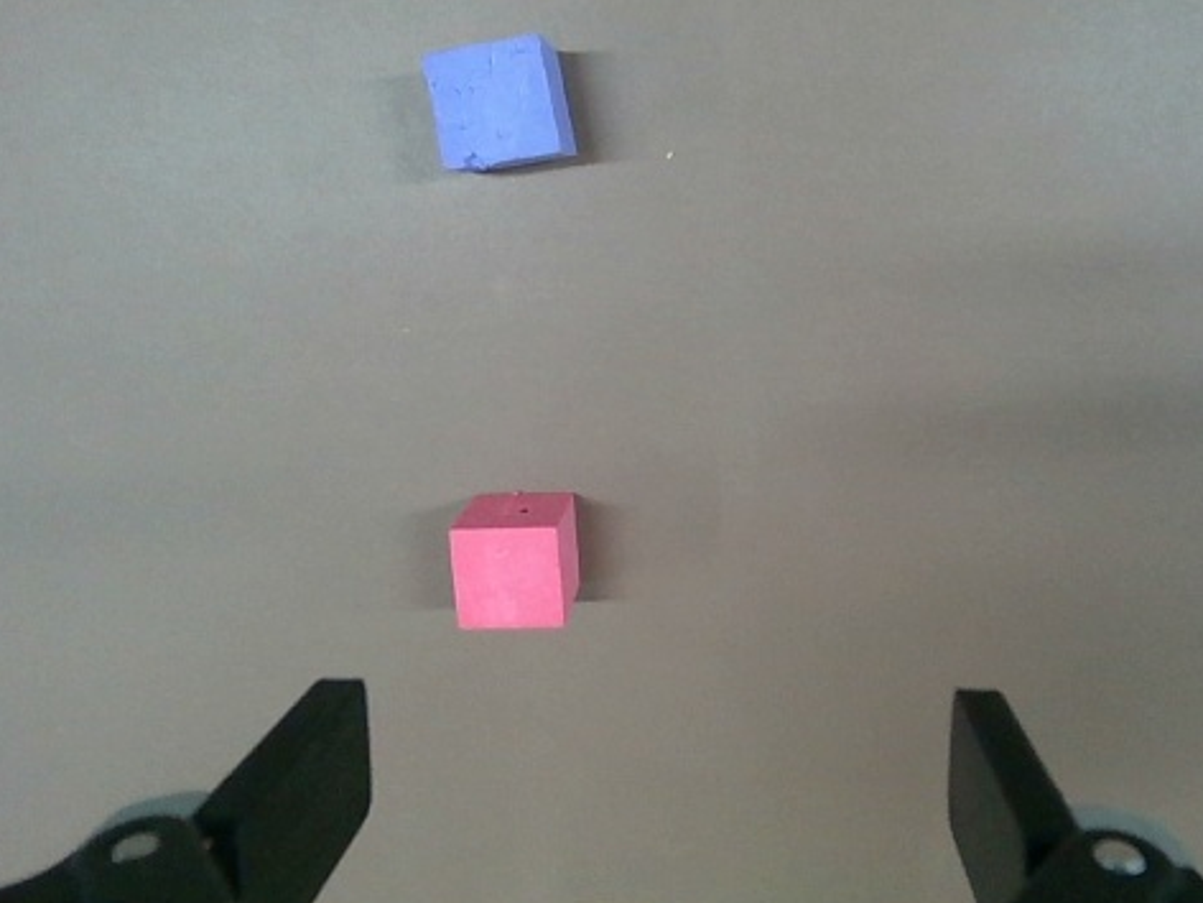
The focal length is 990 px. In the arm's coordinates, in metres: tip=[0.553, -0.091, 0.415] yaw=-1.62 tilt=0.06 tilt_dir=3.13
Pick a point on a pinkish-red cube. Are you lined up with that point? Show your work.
Pinkish-red cube: at (516, 549)
Spot straight below the gripper: (705, 374)
Gap right in the picture ≈ -0.105 m
Gap up in the picture ≈ -0.086 m
Picture right, in the arm's axes = (cos(yaw), sin(yaw)) = (cos(-1.62), sin(-1.62)) = (-0.049, -0.999)
Picture up, in the arm's axes = (-sin(yaw), cos(yaw)) = (0.999, -0.049)
Move = gap right × picture right + gap up × picture up = -0.105 × (-0.049, -0.999) + (-0.086) × (0.999, -0.049) = (-0.081, 0.109) m
Goal = tip + move = (0.553, -0.091) + (-0.081, 0.109) = (0.472, 0.018) m
Length of the move = √((-0.081)² + 0.109²) = 0.136 m
Lined up (within 0.02 m)? 0.136 ≥ 0.02, so no
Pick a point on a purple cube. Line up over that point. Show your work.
Purple cube: at (498, 90)
Spot straight below the gripper: (705, 374)
Gap right in the picture ≈ -0.100 m
Gap up in the picture ≈ 0.155 m
Picture right, in the arm's axes = (cos(yaw), sin(yaw)) = (cos(-1.62), sin(-1.62)) = (-0.049, -0.999)
Picture up, in the arm's axes = (-sin(yaw), cos(yaw)) = (0.999, -0.049)
Move = gap right × picture right + gap up × picture up = -0.100 × (-0.049, -0.999) + 0.155 × (0.999, -0.049) = (0.160, 0.092) m
Goal = tip + move = (0.553, -0.091) + (0.160, 0.092) = (0.713, 0.001) m
Length of the move = √(0.160² + 0.092²) = 0.185 m
Lined up before the move (within 0.02 m)? 0.185 ≥ 0.02, so no
